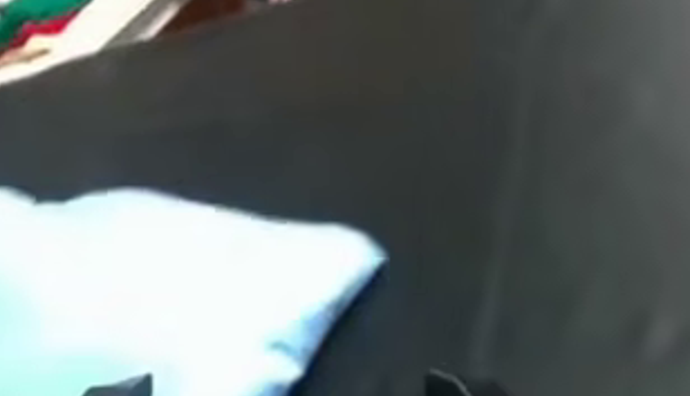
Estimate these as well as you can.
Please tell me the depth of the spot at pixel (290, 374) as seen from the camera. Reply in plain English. In this image, the depth of the spot at pixel (290, 374) is roughly 26.2 centimeters.
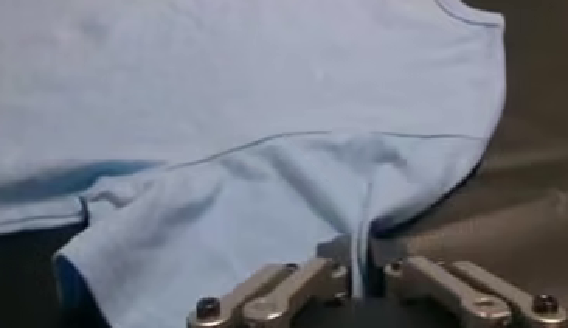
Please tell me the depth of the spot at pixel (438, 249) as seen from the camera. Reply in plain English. In this image, the depth of the spot at pixel (438, 249) is roughly 23.8 centimeters.
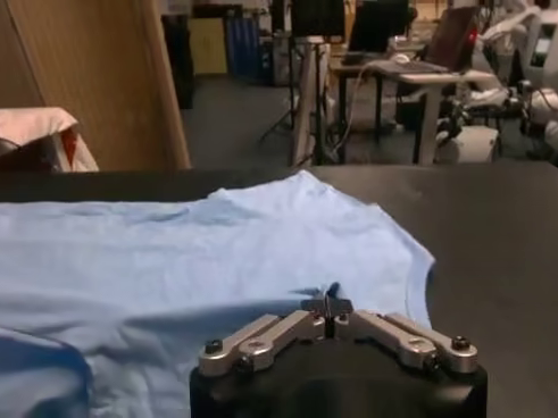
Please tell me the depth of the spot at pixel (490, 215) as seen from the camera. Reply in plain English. In this image, the depth of the spot at pixel (490, 215) is roughly 43.9 centimeters.
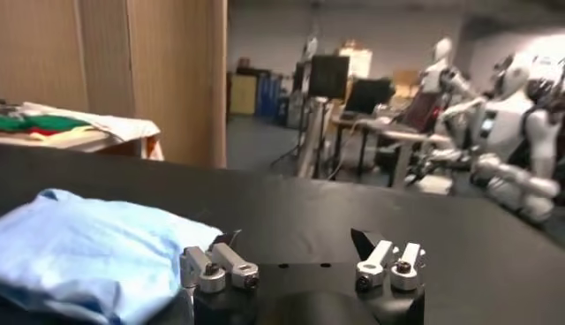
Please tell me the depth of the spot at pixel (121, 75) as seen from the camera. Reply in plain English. In this image, the depth of the spot at pixel (121, 75) is roughly 190.8 centimeters.
